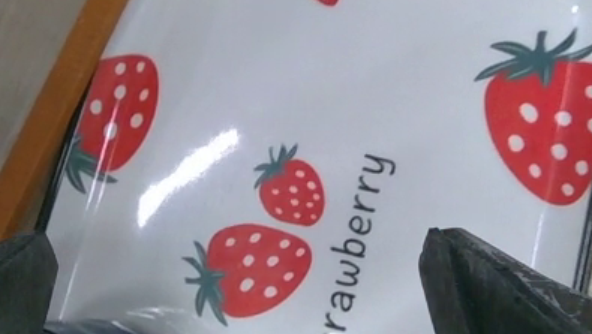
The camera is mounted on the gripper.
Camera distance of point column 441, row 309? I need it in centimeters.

14 centimeters

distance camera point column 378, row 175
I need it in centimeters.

32 centimeters

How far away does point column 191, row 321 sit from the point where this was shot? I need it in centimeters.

33 centimeters

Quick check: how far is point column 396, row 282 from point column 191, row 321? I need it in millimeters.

104 millimeters

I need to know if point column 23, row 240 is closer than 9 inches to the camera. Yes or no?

yes

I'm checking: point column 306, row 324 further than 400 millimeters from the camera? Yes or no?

no

